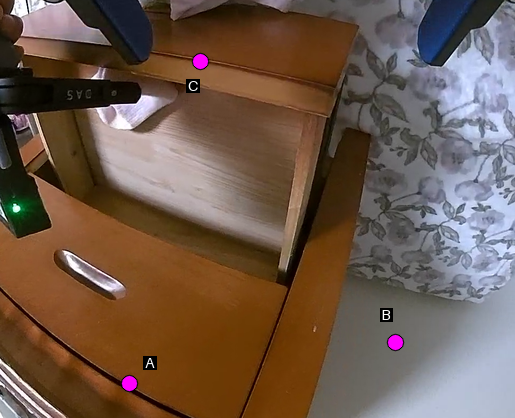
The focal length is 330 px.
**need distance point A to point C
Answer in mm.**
~249 millimeters

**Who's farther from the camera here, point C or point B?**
Point B is the farther one.

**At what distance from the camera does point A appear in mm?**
About 228 millimeters from the camera.

